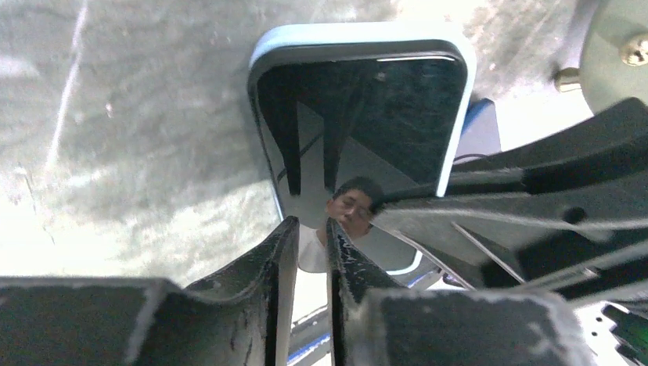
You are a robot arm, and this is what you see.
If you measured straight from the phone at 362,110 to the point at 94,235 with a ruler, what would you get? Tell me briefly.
Straight line: 10.8 centimeters.
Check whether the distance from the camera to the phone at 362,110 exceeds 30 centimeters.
no
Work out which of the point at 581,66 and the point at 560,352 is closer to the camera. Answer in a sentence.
The point at 560,352 is nearer.
